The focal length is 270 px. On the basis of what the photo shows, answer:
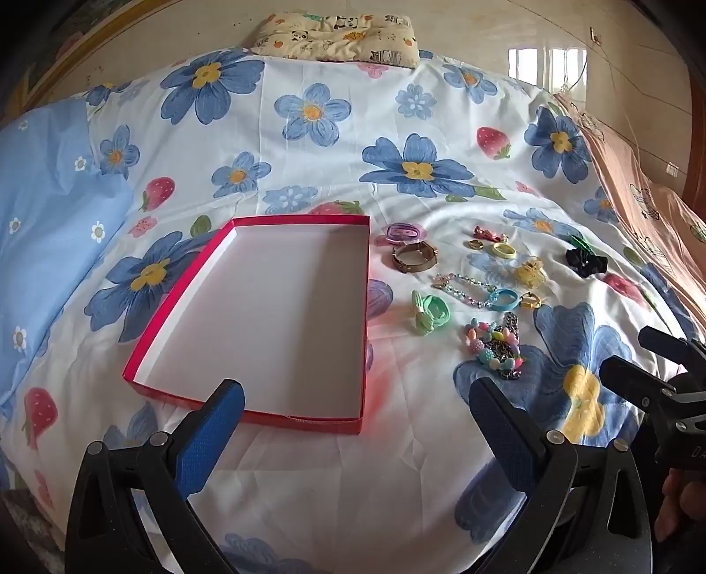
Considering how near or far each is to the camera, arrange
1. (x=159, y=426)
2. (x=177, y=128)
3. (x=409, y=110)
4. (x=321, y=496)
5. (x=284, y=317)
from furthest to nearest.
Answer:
1. (x=409, y=110)
2. (x=177, y=128)
3. (x=284, y=317)
4. (x=159, y=426)
5. (x=321, y=496)

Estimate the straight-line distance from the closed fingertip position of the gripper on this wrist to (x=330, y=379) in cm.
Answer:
8.6

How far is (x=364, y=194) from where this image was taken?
1.689 feet

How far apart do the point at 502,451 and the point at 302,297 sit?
24.3 cm

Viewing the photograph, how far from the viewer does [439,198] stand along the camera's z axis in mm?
511

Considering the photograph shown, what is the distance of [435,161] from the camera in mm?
623

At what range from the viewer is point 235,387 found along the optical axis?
0.098 m

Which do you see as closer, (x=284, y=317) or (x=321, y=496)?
(x=321, y=496)

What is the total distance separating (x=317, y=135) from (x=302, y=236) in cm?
34.8

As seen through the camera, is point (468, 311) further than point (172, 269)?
No

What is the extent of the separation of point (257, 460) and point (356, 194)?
485 mm

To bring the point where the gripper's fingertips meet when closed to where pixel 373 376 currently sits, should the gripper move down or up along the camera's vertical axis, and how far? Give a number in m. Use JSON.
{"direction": "down", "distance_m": 0.025}

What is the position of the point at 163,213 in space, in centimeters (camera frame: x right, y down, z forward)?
(-46.1, -21.1, 50.0)

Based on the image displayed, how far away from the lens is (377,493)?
14.1 centimetres

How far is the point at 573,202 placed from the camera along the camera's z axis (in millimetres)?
573

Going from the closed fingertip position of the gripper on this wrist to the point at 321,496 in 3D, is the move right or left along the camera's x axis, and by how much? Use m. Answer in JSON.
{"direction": "left", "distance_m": 0.023}

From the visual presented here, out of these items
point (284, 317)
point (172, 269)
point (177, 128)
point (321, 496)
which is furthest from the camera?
point (177, 128)

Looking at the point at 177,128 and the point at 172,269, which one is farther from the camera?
the point at 177,128

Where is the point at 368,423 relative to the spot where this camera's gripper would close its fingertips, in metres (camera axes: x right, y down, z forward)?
(0.008, 0.052, 0.050)

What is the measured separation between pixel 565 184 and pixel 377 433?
866 millimetres

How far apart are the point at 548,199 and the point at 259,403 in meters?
0.804

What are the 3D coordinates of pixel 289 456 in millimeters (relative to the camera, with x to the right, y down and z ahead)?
(-47, 106, 162)

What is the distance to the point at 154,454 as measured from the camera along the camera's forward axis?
0.173 ft

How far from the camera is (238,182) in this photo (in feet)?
1.772

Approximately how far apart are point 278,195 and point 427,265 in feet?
1.199

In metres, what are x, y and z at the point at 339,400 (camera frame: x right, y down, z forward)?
(-0.014, 0.074, 0.195)

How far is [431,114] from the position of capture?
58.2 centimetres
